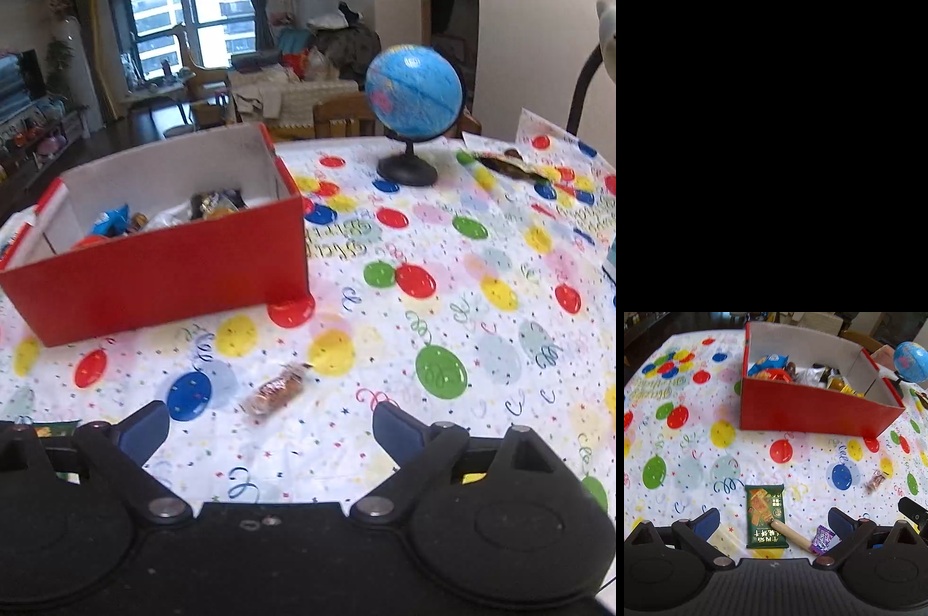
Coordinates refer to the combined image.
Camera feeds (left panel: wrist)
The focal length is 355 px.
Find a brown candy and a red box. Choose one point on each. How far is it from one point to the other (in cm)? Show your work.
Brown candy: pixel (275, 391), depth ≈ 25.9 cm
Red box: pixel (166, 280), depth ≈ 28.9 cm
Difference across the image ≈ 12.7 cm
Depth difference = 28.9 - 25.9 = 3.0 cm
Distance = √(difference across the image² + depth difference²) = √(12.7² + 3.0²) = 13.0 cm
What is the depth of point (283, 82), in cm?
181.8
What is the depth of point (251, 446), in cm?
24.6
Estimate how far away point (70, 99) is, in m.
3.286
